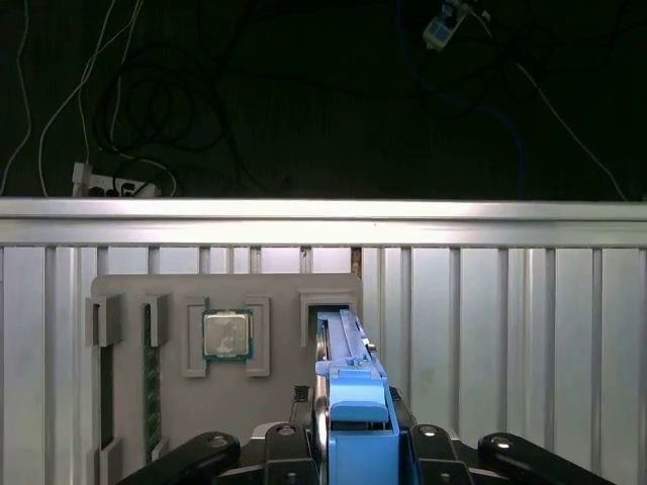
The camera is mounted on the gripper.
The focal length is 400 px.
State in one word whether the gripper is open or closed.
Closed
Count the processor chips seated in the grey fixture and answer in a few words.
One processor chip
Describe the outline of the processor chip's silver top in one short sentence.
It is roughly square.
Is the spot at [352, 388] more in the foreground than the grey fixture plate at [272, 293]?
Yes.
